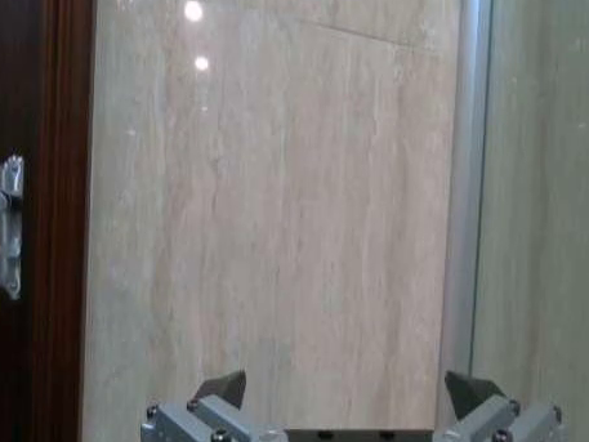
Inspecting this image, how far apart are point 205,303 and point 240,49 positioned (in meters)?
0.259

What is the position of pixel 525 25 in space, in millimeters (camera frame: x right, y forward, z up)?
(367, 635, 234)

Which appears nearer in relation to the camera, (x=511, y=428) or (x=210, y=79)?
(x=511, y=428)

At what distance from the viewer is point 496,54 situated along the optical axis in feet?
2.008

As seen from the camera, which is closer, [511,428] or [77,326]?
[511,428]

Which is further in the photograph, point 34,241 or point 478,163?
point 478,163

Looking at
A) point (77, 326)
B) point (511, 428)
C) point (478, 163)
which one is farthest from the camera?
point (478, 163)

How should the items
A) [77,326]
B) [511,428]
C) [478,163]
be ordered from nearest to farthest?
[511,428] < [77,326] < [478,163]

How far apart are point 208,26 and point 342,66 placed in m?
0.187

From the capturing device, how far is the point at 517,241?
639 mm

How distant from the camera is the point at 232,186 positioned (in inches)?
22.22

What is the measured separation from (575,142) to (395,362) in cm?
42.5

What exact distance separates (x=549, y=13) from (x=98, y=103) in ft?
2.251

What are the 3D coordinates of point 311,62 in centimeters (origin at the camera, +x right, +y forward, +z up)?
(2.5, 58.5, 16.7)

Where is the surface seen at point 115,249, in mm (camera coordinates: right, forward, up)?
(-225, 537, -27)

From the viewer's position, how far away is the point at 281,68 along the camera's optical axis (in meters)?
0.577

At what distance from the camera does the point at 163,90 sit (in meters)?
0.548

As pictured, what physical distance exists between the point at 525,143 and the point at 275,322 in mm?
451

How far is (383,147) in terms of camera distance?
0.606m

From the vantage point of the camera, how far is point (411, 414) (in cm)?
61.7

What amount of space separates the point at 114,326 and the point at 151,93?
228 millimetres

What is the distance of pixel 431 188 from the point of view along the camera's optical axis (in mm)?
622

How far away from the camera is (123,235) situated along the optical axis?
53.8 centimetres
